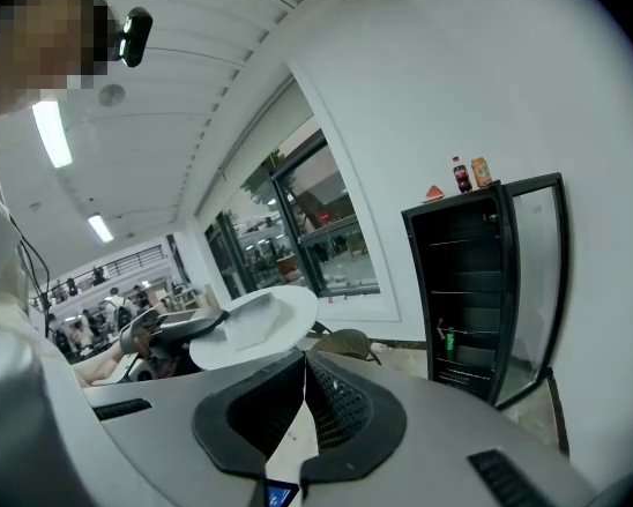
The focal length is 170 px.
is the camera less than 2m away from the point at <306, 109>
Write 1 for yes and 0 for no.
1

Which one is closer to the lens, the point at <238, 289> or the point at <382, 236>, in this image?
The point at <382, 236>, it seems.

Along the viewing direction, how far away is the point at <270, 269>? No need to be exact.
Estimated at 2.4m.

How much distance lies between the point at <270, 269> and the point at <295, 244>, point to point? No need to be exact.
0.8m

